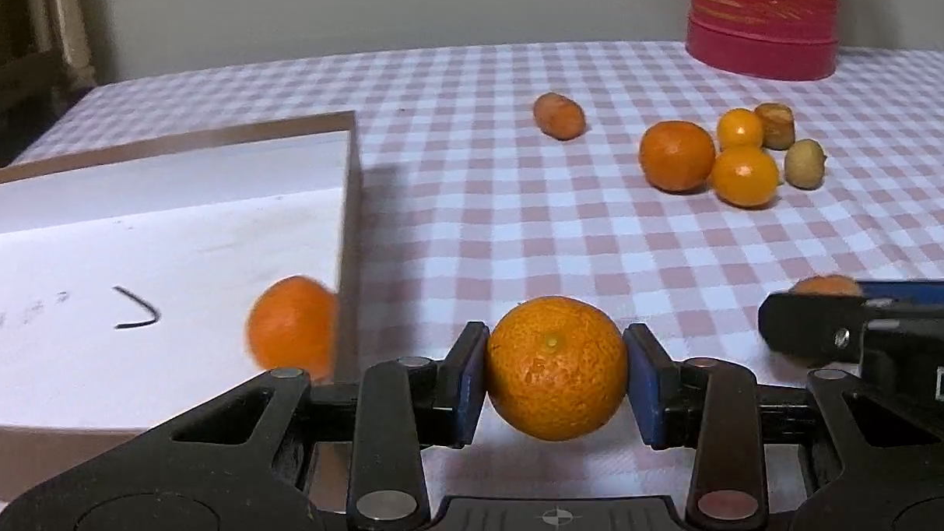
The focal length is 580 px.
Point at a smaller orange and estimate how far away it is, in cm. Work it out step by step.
Location: (745, 174)
Edges: (744, 145), (744, 207)
Apparent size = 207 - 145 = 62 px
True size ≈ 3.2 cm
Distance = focal length × true size / apparent size = 580 × 3.2 / 62 = 29.9 cm
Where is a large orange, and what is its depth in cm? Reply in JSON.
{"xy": [556, 356], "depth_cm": 13.1}
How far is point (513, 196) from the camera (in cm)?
31.4
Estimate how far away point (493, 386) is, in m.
0.135
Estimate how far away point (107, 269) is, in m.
0.239
